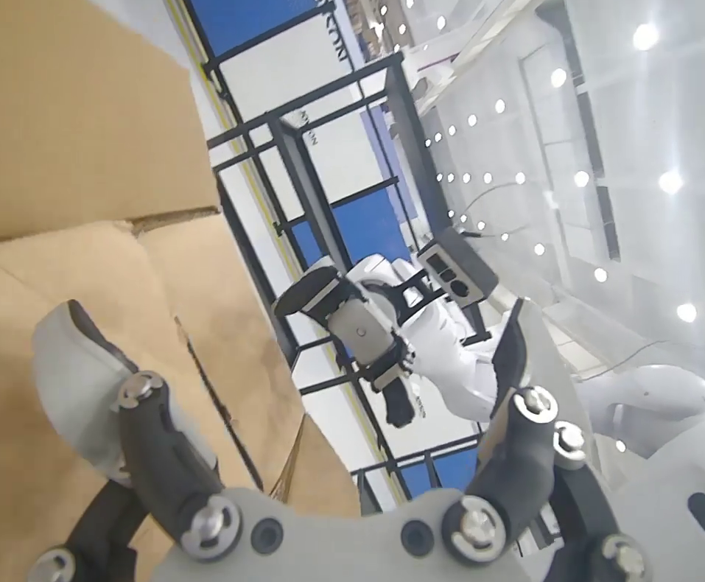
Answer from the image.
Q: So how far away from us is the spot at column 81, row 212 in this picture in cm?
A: 16.6 centimeters
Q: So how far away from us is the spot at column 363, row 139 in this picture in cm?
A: 302.8 centimeters
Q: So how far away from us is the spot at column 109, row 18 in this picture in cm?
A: 19.7 centimeters
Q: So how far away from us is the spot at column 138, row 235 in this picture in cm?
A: 21.0 centimeters
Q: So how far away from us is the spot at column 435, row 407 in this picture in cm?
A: 378.4 centimeters
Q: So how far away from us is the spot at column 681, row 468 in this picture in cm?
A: 36.5 centimeters
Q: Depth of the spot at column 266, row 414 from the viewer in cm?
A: 28.2 centimeters
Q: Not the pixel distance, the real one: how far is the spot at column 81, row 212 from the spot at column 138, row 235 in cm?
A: 4.5 centimeters
